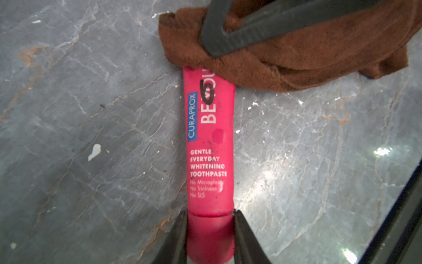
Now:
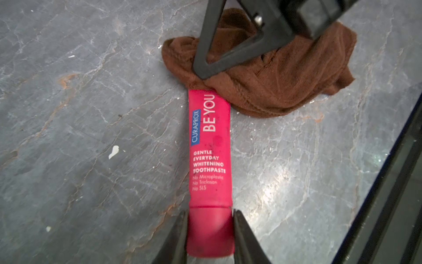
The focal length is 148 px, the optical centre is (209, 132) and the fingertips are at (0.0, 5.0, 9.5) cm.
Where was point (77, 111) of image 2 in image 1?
[46, 97]
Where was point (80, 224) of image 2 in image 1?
[54, 240]
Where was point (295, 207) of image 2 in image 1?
[309, 224]
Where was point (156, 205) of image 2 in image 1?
[146, 219]
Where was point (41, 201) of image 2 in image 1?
[3, 211]
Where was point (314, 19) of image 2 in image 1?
out of view
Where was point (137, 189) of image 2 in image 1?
[123, 199]
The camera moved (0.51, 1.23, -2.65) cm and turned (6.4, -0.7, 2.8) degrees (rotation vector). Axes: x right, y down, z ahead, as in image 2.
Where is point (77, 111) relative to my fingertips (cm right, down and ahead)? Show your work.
In image 1: (46, 97)
Lens distortion: small
With the camera's turn undone = (46, 97) rotated by (-6.4, 0.7, -2.8) degrees = (52, 122)
Disparity in x = 52 - 77 = -25 px
Pixels from centre = 52 - 209 = -157 px
Depth = (focal length · move right - pixels from centre · move ahead) / disparity = (148 · 0.51 - (-157) · (-2.65)) / (-25) = (75.48 - 416.05) / (-25) = -340.57 / (-25) = 13.6 cm
Right of the camera = (x - centre x) · depth / focal length = (77 - 209) · 13.6 / 148 = -12.1 cm
Down from the camera = (y - centre y) · depth / focal length = (111 - 132) · 13.6 / 148 = -1.9 cm
Offset = (right, down, depth) - fingertips = (-12.1, -1.9, 13.6) - (0.0, 5.0, 9.5) = (-12.1, -6.9, 4.1) cm
Between the fingers? no
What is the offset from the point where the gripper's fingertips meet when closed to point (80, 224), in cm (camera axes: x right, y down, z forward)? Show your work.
In image 1: (54, 240)
Lens distortion: small
With the camera's turn undone = (54, 240) rotated by (-6.4, 0.7, -2.8) degrees = (49, 274)
Disparity in y = 274 - 224 = 50 px
Pixels from centre = 274 - 132 = 142 px
Depth = (focal length · move down - pixels from centre · move ahead) / disparity = (148 · 1.23 - 142 · (-2.65)) / 50 = (182.04 - (-376.3)) / 50 = 558.34 / 50 = 11.2 cm
Right of the camera ≈ -9.8 cm
Down from the camera ≈ 6.5 cm
Offset = (right, down, depth) - fingertips = (-9.8, 6.5, 11.2) - (0.0, 5.0, 9.5) = (-9.8, 1.5, 1.7) cm
Between the fingers? no
